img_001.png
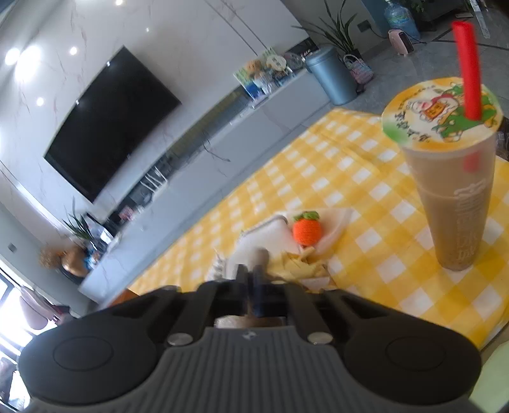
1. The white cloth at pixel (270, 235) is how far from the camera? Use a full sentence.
In camera coordinates, the white cloth at pixel (270, 235) has a depth of 0.41 m.
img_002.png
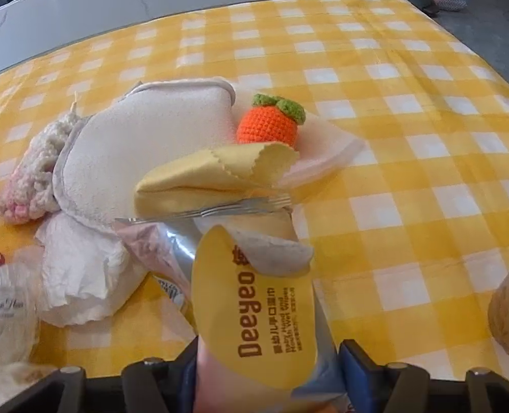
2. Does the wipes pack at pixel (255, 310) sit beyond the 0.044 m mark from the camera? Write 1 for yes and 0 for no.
1
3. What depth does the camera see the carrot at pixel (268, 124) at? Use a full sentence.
Looking through the camera, the carrot at pixel (268, 124) is about 0.24 m away.
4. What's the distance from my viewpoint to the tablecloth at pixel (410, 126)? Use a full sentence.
The picture puts the tablecloth at pixel (410, 126) at a depth of 0.28 m.
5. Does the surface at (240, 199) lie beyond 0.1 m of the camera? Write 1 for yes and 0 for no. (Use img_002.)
1
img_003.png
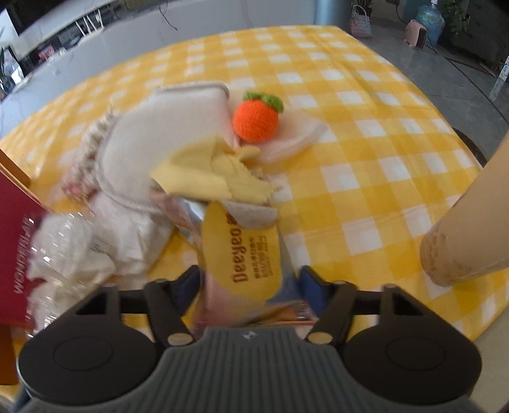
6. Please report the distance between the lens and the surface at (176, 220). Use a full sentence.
The distance between the lens and the surface at (176, 220) is 0.15 m.
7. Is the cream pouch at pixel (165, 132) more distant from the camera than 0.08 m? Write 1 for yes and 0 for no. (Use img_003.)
1
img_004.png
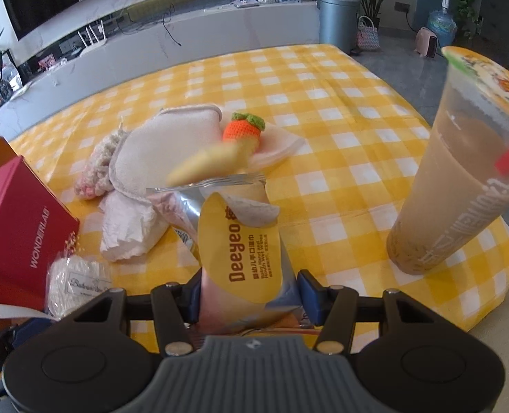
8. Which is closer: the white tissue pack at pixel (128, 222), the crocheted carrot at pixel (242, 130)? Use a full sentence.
In this photo, of the white tissue pack at pixel (128, 222) and the crocheted carrot at pixel (242, 130), the one closer to the camera is the white tissue pack.
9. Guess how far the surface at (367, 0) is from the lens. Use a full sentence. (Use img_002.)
From where the picture was taken, the surface at (367, 0) is about 0.47 m away.
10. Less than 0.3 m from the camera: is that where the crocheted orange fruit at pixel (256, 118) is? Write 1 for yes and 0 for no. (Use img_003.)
1
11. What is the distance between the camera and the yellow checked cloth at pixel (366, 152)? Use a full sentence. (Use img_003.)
The yellow checked cloth at pixel (366, 152) lies at roughly 0.20 m from the camera.
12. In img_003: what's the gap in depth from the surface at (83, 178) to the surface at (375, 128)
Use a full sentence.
The difference in camera distance, the surface at (375, 128) minus the surface at (83, 178), is 0.04 m.
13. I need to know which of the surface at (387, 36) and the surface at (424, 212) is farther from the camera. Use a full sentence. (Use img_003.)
Depth comparison of the surface at (387, 36) and the surface at (424, 212): the farther is the surface at (387, 36).
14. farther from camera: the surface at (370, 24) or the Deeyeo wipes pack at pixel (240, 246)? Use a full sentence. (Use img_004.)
From the camera's viewpoint, the farther of the surface at (370, 24) and the Deeyeo wipes pack at pixel (240, 246) is the surface at (370, 24).
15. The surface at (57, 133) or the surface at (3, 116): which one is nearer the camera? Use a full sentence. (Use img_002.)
When the surface at (57, 133) and the surface at (3, 116) are compared by distance to the camera, the closer is the surface at (57, 133).
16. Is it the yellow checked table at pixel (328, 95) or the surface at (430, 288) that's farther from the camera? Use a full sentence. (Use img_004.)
Of the pair the yellow checked table at pixel (328, 95) and the surface at (430, 288), the one farther out is the yellow checked table at pixel (328, 95).
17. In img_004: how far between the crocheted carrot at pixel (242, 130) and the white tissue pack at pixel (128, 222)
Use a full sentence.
Measured in 3D, the distance from the crocheted carrot at pixel (242, 130) to the white tissue pack at pixel (128, 222) is 0.14 m.
